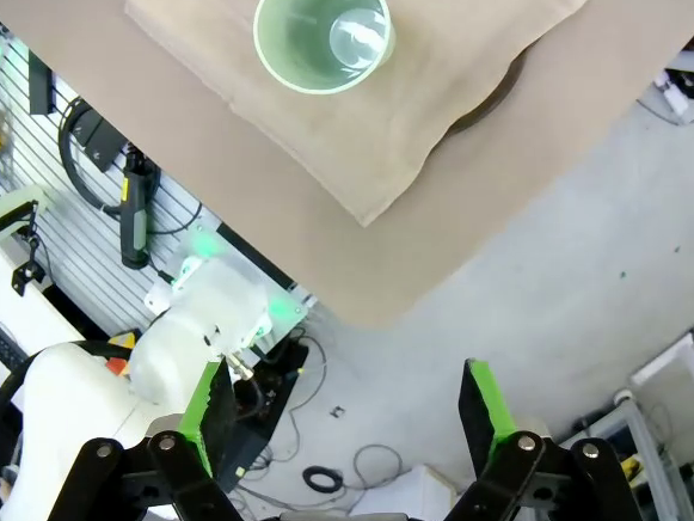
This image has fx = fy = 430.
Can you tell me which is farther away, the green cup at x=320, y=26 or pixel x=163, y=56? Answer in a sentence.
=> In terms of distance to the camera, between the green cup at x=320, y=26 and pixel x=163, y=56 the larger belongs to pixel x=163, y=56.
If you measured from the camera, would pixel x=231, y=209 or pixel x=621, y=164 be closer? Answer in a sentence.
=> Looking at pixel x=231, y=209 and pixel x=621, y=164, what sits nearer the lens is pixel x=231, y=209.
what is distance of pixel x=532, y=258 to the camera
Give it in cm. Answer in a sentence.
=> Looking through the camera, pixel x=532, y=258 is about 135 cm away.
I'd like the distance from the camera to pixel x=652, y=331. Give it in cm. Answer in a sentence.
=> Pixel x=652, y=331 appears at a camera distance of 136 cm.
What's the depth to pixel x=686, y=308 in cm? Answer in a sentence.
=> The depth of pixel x=686, y=308 is 129 cm.
